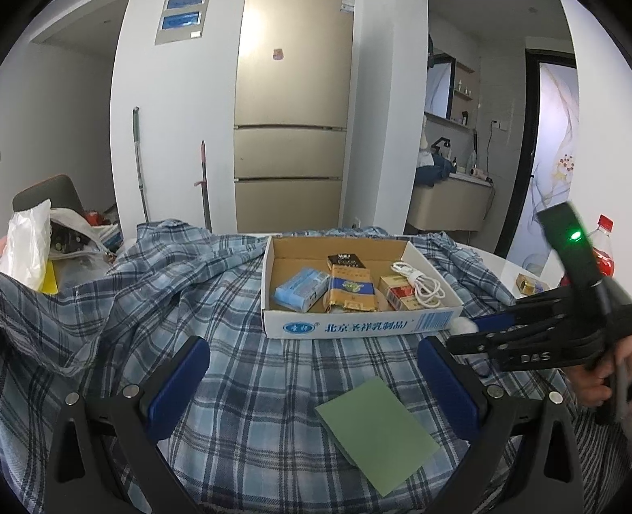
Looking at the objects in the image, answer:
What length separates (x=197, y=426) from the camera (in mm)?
152

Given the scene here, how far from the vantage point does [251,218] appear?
3.847 ft

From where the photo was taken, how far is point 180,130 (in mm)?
1263

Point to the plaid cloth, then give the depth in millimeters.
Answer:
(152,300), 254 millimeters

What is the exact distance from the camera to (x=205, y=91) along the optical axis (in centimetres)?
118.7

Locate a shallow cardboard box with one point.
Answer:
(355, 326)

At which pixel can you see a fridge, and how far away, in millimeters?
[292, 113], 980 millimeters

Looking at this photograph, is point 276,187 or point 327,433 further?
point 276,187

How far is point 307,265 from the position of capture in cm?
39.4

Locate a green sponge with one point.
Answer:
(377, 436)

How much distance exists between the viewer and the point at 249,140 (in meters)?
0.995

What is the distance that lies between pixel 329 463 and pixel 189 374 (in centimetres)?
13.9

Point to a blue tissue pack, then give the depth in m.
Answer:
[300,290], 0.297 m

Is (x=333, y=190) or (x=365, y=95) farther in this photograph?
(x=365, y=95)

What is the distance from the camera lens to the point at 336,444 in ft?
0.500

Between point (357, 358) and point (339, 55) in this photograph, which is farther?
point (339, 55)

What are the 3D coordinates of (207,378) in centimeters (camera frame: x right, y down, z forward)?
(-10.1, 11.2, 19.6)

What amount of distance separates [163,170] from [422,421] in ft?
5.788

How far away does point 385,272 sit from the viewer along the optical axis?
0.399 meters

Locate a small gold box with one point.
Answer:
(529, 286)

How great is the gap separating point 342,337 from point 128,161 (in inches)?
69.70

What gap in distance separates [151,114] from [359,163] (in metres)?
1.426

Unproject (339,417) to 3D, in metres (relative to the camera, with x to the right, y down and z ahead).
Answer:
(0.019, 0.129, 0.170)
